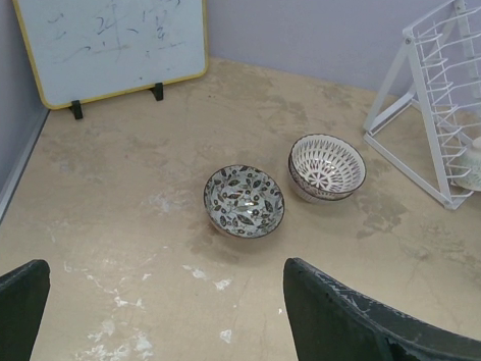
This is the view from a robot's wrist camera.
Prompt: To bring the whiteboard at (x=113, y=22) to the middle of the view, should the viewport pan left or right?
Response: Left

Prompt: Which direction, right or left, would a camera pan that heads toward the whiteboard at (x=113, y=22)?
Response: Left

